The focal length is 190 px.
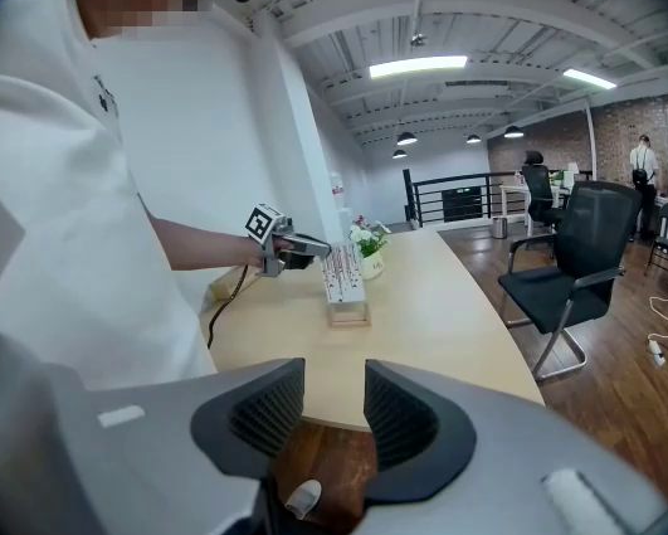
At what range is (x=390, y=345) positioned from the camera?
352mm

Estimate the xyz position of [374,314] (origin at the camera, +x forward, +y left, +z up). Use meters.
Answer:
(0.455, -0.099, -0.115)

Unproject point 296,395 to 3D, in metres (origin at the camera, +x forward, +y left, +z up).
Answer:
(0.099, 0.022, -0.076)

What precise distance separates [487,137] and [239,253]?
687.6cm

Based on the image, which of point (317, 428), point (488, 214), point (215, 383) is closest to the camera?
point (215, 383)

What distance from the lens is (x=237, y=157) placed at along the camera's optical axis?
3.189 feet

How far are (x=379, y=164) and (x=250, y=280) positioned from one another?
17.917ft

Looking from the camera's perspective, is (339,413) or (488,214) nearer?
(339,413)

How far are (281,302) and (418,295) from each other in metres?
0.427

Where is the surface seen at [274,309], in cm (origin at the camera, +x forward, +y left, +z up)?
(58.9, 19.0, -13.4)

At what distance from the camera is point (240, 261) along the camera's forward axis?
0.406 meters

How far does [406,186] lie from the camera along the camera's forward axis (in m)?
3.930

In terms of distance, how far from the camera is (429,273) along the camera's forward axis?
570 millimetres

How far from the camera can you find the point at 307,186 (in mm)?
1389

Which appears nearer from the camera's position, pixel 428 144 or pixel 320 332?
pixel 320 332

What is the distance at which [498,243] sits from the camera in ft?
7.352

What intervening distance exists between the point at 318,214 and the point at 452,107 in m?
4.916

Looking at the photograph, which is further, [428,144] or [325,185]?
[428,144]

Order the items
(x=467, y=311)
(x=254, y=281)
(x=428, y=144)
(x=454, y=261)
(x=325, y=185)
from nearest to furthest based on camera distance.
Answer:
(x=467, y=311)
(x=454, y=261)
(x=254, y=281)
(x=325, y=185)
(x=428, y=144)

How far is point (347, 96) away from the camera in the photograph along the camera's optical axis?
271.3 centimetres

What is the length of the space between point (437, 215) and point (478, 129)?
3.372 m

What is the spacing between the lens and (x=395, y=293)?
1.688ft

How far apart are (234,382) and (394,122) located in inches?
228.51
